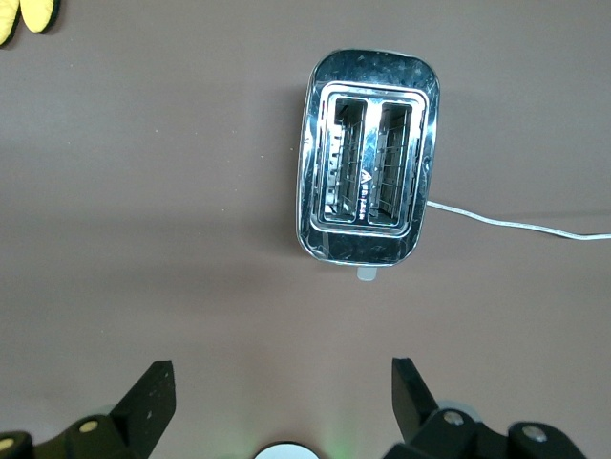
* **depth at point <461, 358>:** 0.672 m
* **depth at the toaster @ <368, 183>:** 0.431 m
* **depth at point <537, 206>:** 0.621 m
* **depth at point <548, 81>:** 0.584 m
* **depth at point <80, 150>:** 0.585 m
